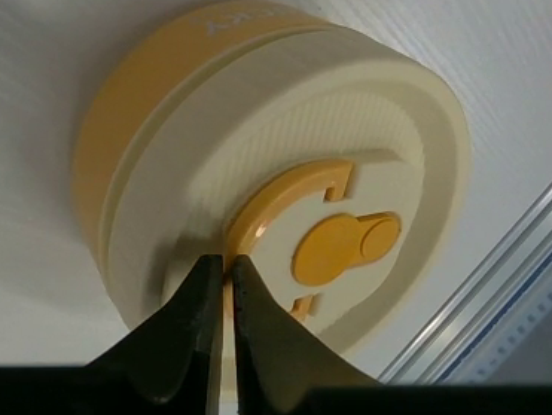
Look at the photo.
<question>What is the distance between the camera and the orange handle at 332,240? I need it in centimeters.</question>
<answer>approx. 15.9 centimeters</answer>
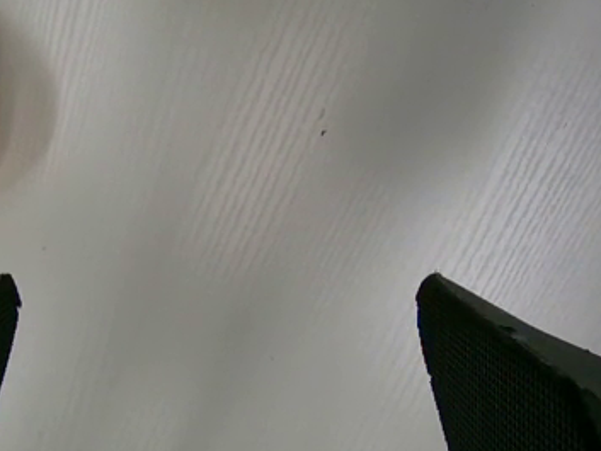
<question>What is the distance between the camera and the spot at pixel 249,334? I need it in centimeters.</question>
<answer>approx. 33.0 centimeters</answer>
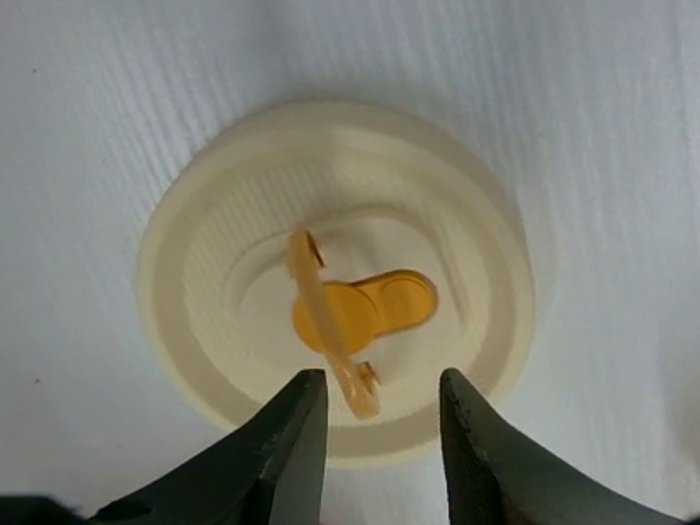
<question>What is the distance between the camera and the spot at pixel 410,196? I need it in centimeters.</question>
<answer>approx. 17.4 centimeters</answer>
